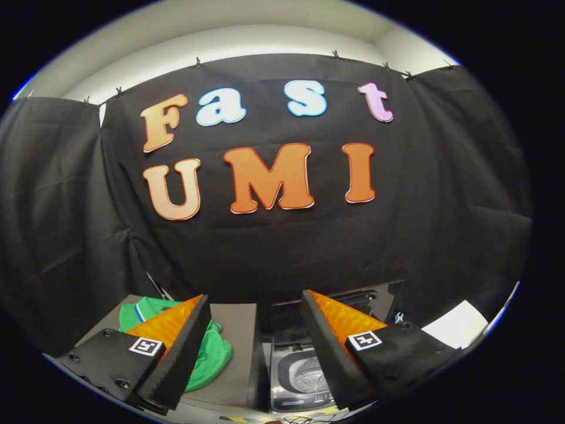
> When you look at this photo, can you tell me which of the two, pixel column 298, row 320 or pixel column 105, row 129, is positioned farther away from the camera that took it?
pixel column 105, row 129
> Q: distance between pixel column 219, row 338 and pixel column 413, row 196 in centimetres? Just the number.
112.4
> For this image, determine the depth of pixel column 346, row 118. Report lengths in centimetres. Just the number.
83.6
